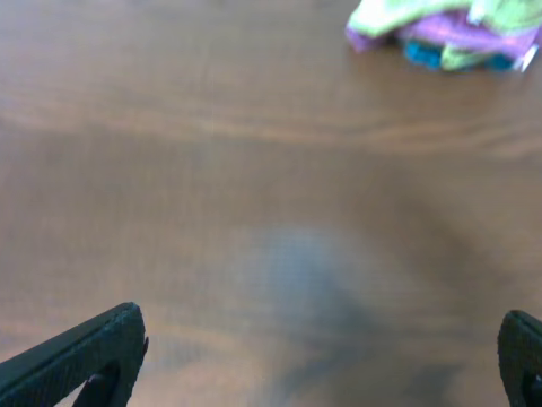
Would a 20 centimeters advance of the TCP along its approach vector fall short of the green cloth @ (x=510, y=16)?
Yes.
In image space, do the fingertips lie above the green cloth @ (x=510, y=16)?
No.
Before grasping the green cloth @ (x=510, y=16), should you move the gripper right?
Yes.
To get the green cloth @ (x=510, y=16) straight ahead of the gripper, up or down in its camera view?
Up.
